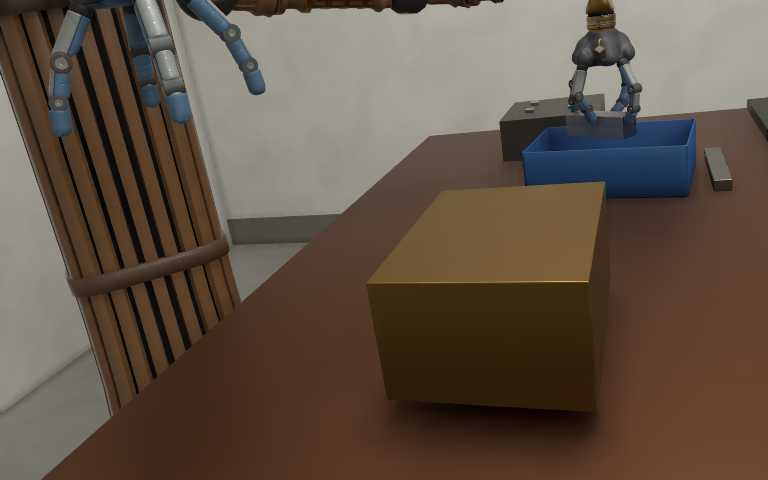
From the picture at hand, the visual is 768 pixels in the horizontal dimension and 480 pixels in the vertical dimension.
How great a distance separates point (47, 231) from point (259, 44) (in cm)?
160.3

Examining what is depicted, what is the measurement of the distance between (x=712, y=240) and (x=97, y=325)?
1306mm

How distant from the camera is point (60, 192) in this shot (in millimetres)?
1472

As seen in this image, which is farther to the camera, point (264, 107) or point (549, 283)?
point (264, 107)

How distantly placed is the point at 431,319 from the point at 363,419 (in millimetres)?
170

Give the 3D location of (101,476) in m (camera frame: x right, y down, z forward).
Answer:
(-0.342, 0.287, 0.834)

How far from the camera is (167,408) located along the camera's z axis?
958 mm

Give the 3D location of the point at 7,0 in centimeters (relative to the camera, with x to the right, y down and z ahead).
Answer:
(-73.1, -46.5, 133.6)

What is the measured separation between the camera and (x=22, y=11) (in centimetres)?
134.9

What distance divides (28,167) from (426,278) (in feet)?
9.43

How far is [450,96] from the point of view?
3.75 m

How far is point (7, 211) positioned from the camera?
2998 millimetres

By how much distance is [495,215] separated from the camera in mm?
947

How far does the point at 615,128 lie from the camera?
1.48 meters

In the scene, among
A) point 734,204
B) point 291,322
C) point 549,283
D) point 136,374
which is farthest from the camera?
point 136,374

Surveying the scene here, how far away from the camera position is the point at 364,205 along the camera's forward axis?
1728 mm

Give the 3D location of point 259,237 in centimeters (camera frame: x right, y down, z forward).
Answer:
(-81.5, -1.6, 450.7)

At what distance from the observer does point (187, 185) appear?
157.8 cm

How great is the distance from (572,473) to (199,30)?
392.5 centimetres

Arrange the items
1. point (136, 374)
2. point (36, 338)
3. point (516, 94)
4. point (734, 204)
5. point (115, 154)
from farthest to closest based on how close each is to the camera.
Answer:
point (516, 94), point (36, 338), point (136, 374), point (115, 154), point (734, 204)

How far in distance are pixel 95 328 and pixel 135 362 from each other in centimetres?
12.0

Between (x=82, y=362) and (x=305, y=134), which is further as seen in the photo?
(x=305, y=134)

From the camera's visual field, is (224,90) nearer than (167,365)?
No
